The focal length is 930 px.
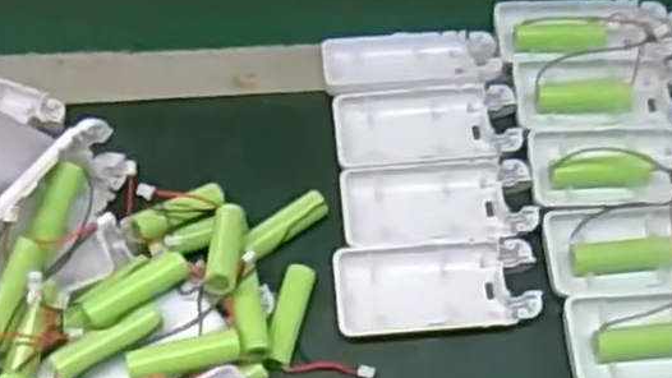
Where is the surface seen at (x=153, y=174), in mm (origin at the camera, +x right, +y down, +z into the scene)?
(-93, -7, 476)

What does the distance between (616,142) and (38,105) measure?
12.08 inches

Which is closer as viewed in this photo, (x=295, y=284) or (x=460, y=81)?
(x=295, y=284)

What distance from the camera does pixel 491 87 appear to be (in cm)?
49.9

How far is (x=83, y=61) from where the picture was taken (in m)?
0.53

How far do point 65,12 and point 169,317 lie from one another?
0.37 meters

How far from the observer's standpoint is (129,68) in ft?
1.73

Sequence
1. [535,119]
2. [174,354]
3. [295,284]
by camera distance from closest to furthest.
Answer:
1. [174,354]
2. [295,284]
3. [535,119]

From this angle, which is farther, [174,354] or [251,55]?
[251,55]

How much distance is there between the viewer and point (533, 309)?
0.44m

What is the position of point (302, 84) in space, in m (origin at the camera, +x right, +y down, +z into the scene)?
(-0.019, -0.058, 0.524)

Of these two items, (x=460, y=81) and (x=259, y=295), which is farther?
(x=460, y=81)

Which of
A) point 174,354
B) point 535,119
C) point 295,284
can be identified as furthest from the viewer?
point 535,119

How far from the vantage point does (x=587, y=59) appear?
0.51 meters

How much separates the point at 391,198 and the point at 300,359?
97mm

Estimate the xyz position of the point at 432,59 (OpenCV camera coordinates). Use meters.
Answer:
(0.054, -0.073, 0.527)

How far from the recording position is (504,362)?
43.3 cm

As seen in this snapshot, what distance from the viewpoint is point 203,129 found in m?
0.49

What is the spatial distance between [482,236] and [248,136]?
13.3 centimetres

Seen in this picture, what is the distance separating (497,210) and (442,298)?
0.06 m

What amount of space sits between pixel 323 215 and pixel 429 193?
0.06 metres

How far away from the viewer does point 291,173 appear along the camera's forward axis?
0.49 metres

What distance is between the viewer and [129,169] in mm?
451
